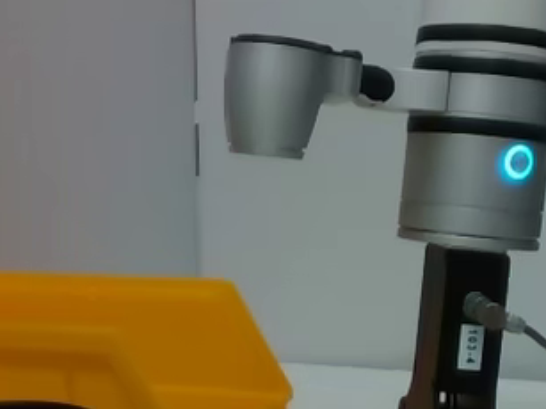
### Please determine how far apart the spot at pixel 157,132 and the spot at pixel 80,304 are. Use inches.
Close to 10.9 in.

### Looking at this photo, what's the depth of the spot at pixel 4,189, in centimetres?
I'd estimate 69.5 cm.

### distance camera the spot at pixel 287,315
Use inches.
Estimated at 36.3 in.

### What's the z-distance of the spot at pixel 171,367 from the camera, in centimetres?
Maybe 60.8 cm.

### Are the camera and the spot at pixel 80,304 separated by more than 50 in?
No.

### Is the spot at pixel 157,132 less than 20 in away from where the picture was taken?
No.

